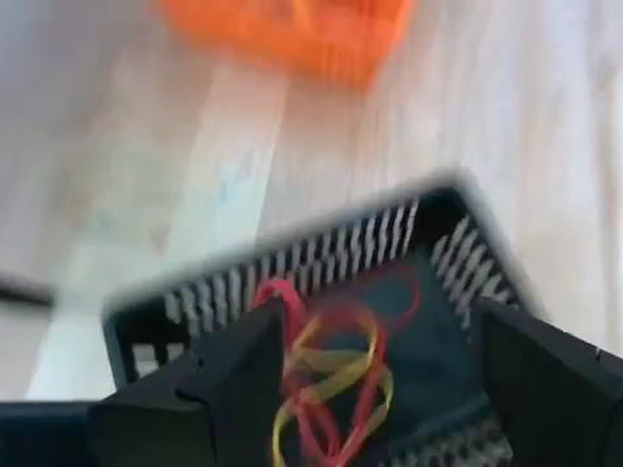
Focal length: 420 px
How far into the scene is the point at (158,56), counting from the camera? Looks like 27.2 cm.
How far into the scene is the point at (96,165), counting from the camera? Looks like 25.0 cm.
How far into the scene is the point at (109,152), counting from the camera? Looks like 25.3 cm.
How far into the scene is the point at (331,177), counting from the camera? Looks like 24.1 cm.
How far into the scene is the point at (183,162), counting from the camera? Looks like 24.8 cm.
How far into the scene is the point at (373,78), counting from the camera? Looks like 25.8 cm.
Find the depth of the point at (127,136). The depth is 25.5 cm.
